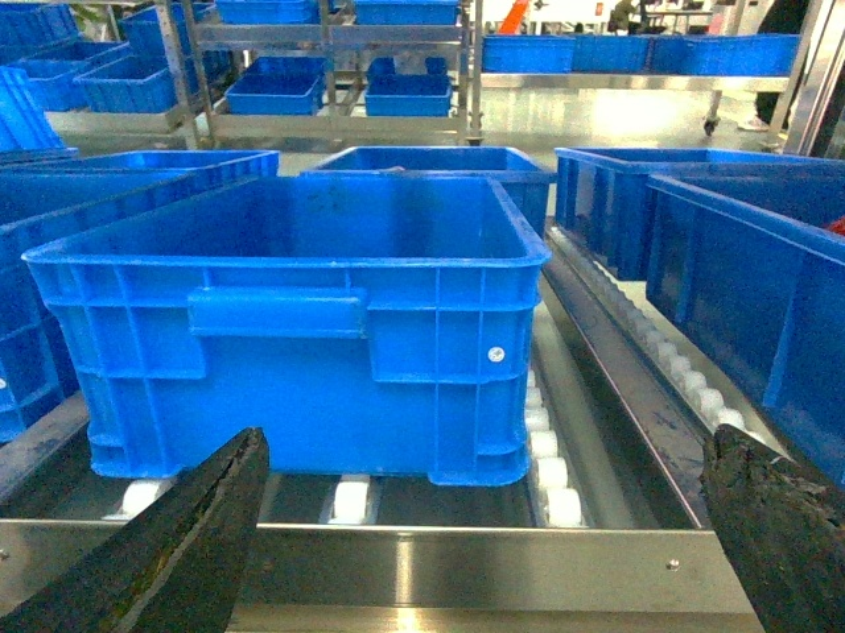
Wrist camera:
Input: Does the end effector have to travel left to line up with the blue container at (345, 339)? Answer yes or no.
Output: Yes
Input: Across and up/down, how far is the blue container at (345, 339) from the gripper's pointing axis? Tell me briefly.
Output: You'd move 6.5 cm left and 9.9 cm down.
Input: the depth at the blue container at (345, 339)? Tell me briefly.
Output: 32.6 cm.
